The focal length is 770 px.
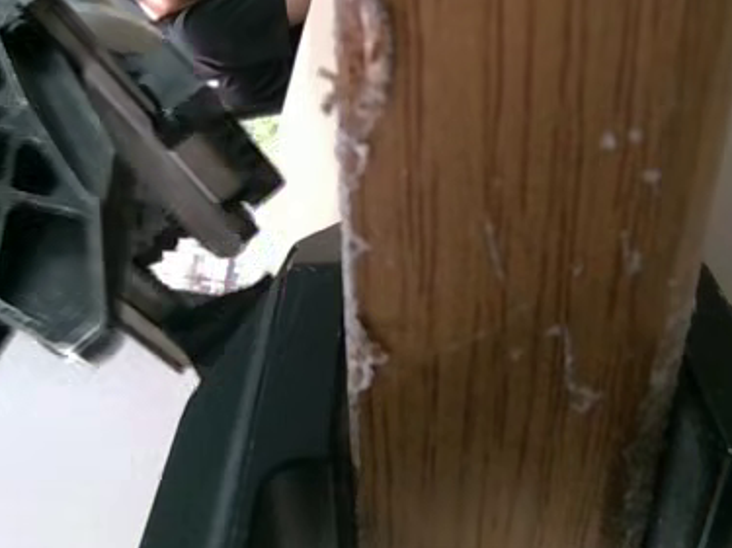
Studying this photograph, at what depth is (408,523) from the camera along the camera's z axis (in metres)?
0.070

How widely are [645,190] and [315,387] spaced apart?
3.2 cm

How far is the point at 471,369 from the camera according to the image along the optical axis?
62mm

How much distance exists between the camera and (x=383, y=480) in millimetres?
68

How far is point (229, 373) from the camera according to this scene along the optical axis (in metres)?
0.071

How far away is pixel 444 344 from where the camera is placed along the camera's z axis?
0.061 meters

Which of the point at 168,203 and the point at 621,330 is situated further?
the point at 168,203

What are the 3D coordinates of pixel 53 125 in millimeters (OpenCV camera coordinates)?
(-55, -26, 136)

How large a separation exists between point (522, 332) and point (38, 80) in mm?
120

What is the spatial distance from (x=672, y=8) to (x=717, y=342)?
0.106ft

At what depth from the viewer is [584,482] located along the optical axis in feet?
0.223

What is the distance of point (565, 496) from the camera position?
6.9 cm

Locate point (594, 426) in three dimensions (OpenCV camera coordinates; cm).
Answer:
(1.9, 1.3, 6.5)

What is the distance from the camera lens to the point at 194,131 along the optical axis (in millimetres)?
142

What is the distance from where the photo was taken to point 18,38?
0.485 feet

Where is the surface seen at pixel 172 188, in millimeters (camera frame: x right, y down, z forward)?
(-36, -16, 145)

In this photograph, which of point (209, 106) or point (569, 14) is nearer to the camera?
point (569, 14)

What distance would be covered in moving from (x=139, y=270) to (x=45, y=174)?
31 millimetres

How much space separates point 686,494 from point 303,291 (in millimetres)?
39

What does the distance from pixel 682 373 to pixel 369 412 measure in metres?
0.028

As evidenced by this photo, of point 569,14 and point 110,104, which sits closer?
point 569,14
